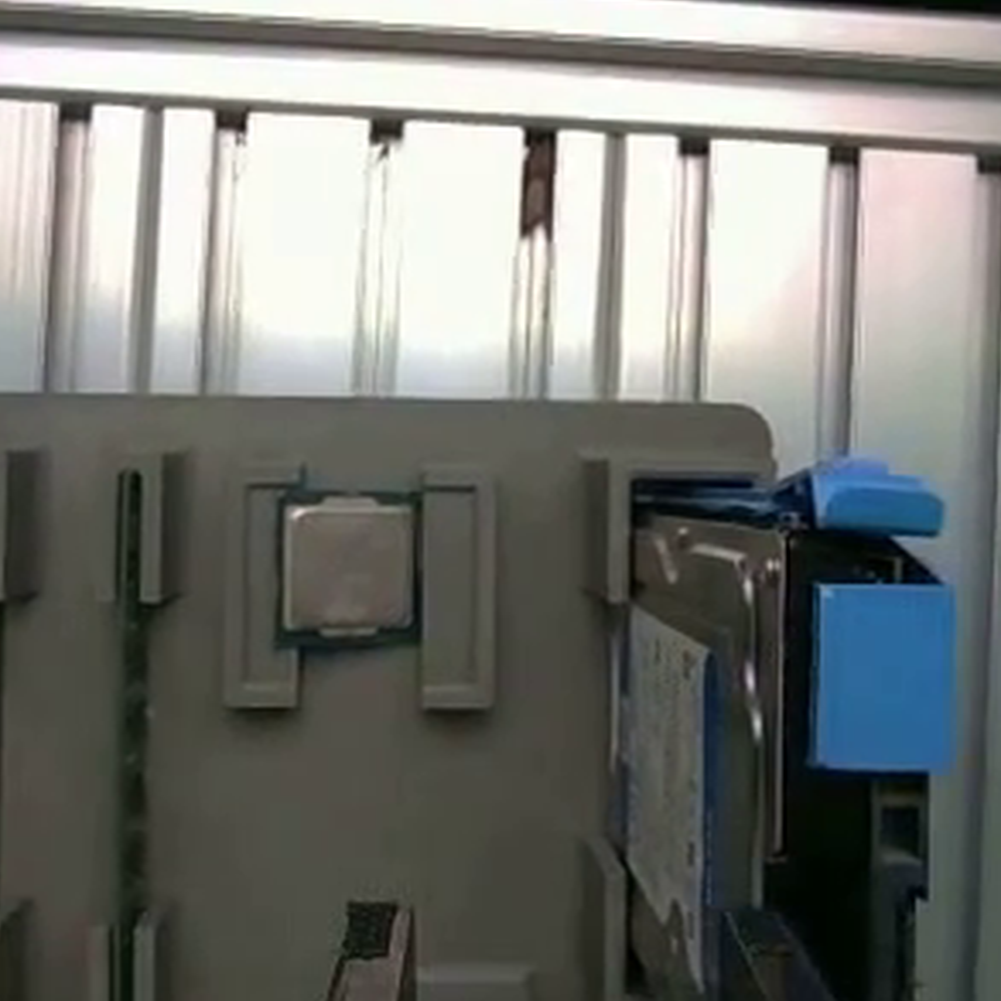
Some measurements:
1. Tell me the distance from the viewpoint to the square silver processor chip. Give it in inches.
12.9
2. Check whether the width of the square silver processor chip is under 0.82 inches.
No.
